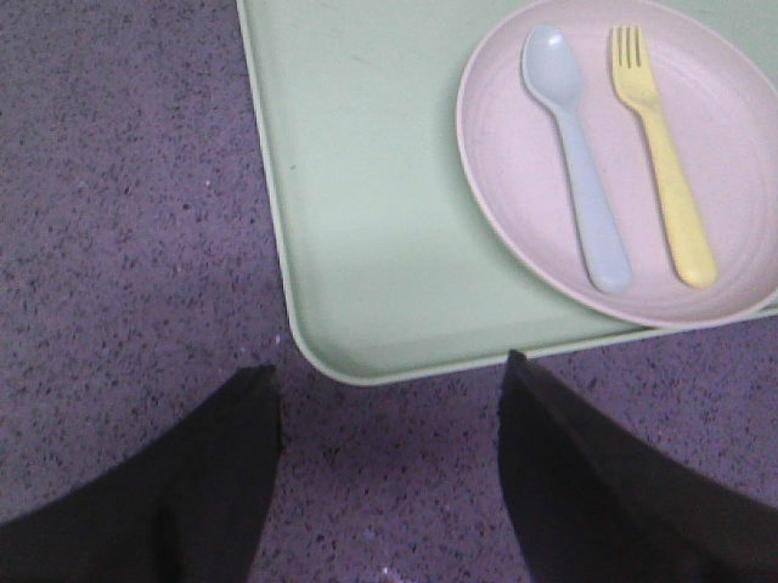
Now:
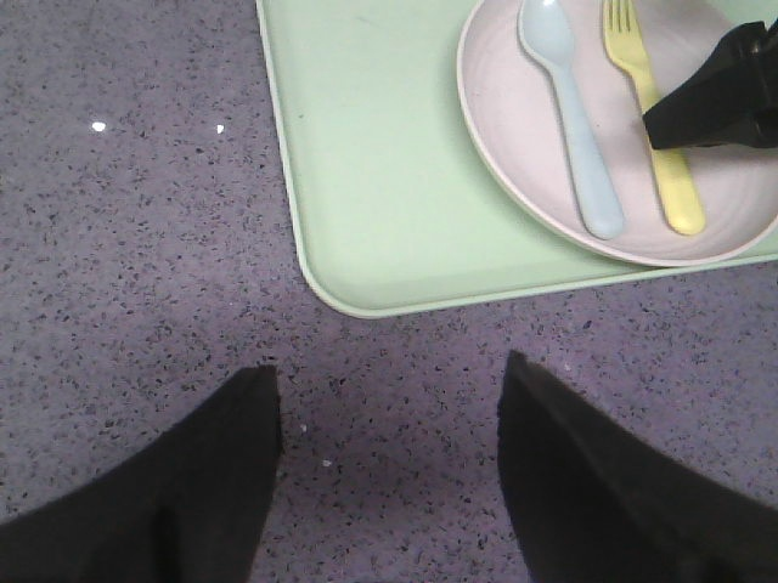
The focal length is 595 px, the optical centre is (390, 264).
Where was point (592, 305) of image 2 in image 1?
[598, 362]
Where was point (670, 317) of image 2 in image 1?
[678, 373]
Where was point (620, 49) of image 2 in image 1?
[629, 86]
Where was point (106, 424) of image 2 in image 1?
hidden
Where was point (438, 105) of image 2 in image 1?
[438, 150]
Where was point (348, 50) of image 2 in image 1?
[345, 94]
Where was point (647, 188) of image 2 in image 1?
[655, 236]
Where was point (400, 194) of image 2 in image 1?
[398, 248]
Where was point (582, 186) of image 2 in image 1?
[588, 237]
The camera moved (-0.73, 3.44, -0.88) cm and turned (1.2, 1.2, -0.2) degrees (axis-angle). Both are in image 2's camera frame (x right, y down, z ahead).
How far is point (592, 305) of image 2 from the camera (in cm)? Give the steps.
In image 1: (598, 362)
Lens distortion: small
Without the rotation = (598, 362) rotated by (-1.2, -1.2, 0.2) degrees = (584, 375)
Parallax in y = 375 - 305 = 70 px
Pixels from centre = 375 - 264 = 111 px
Depth = (focal length * move down - pixels from centre * move ahead) / parallax = (595 * 3.44 - 111 * (-0.88)) / 70 = (2046.8 - (-97.68)) / 70 = 2144.48 / 70 = 30.6 cm
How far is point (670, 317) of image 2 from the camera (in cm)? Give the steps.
In image 1: (678, 373)
Lens distortion: small
Without the rotation = (678, 373) rotated by (-1.2, -1.2, 0.2) degrees = (664, 386)
Parallax in y = 386 - 317 = 69 px
Pixels from centre = 386 - 264 = 122 px
Depth = (focal length * move down - pixels from centre * move ahead) / parallax = (595 * 3.44 - 122 * (-0.88)) / 69 = (2046.8 - (-107.36)) / 69 = 2154.16 / 69 = 31.2 cm
